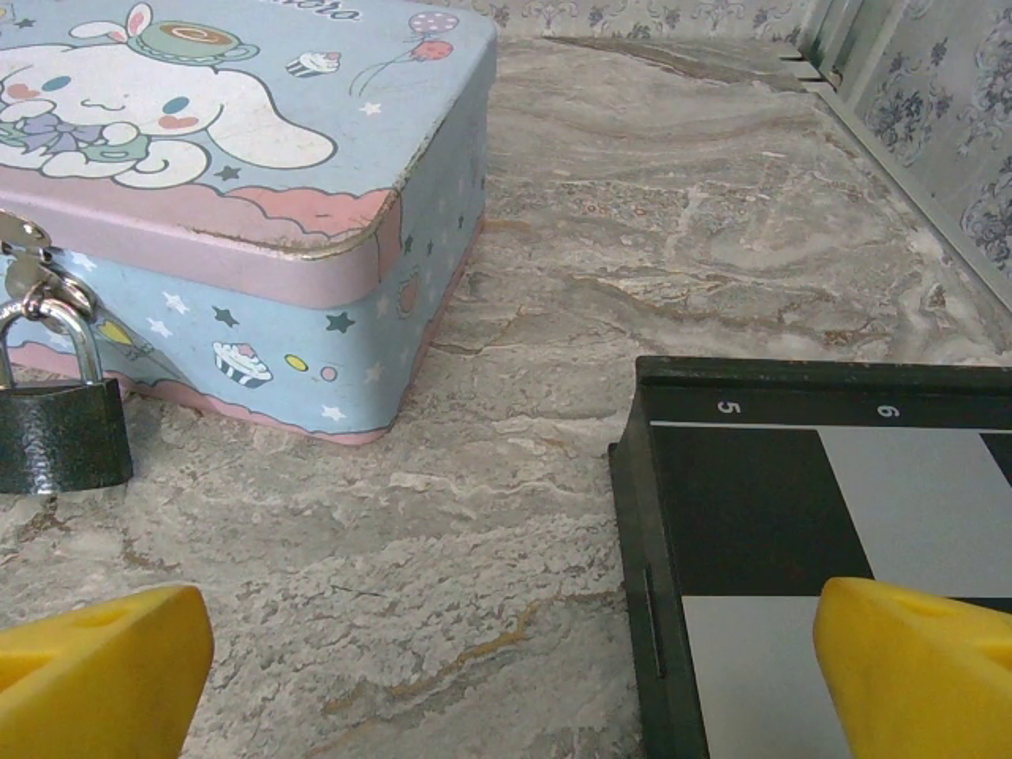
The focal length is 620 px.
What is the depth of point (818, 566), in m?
0.123
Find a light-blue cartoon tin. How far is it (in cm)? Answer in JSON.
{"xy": [237, 174], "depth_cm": 13.8}
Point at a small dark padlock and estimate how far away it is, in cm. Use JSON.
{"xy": [60, 430], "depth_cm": 16.0}
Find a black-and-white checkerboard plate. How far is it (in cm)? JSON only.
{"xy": [823, 522], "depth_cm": 13.0}
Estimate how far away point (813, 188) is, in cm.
28.4
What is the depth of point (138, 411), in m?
0.186
